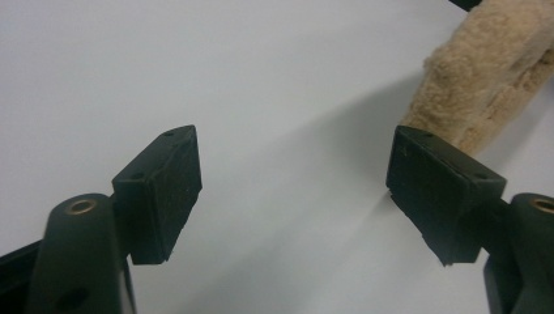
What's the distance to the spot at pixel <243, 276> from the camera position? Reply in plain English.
Maybe 0.151 m.
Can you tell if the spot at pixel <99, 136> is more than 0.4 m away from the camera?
no
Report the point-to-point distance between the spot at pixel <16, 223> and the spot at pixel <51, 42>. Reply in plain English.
Roughly 0.149 m.
